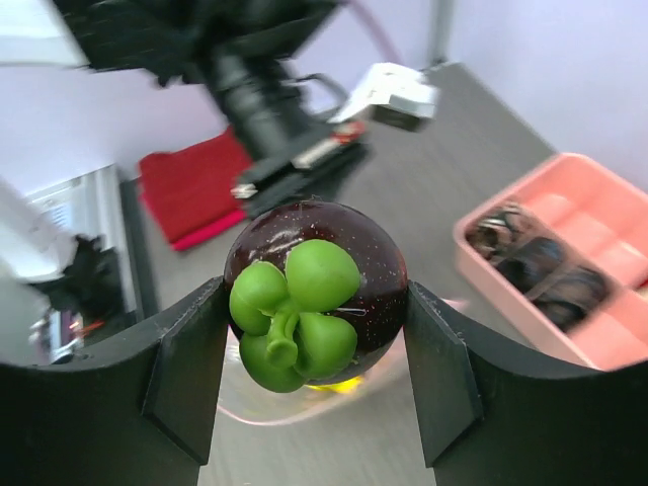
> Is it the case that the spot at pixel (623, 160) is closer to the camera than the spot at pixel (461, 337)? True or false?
False
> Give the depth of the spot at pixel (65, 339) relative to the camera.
~23.3 inches
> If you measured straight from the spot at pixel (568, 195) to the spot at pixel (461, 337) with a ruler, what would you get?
~24.1 inches
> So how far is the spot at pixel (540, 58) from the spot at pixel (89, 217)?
~32.2 inches
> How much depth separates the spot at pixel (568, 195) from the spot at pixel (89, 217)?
~4.8 inches
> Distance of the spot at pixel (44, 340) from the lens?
~23.3 inches
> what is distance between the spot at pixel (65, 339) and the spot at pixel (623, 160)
~34.0 inches
